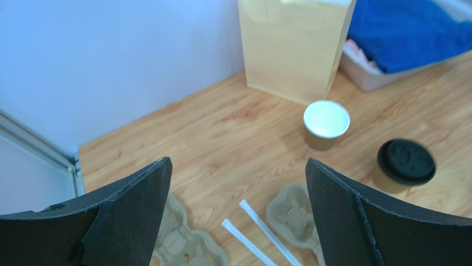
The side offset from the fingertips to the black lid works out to twenty-eight centimetres right.
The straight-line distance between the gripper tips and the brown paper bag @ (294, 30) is forty-one centimetres.
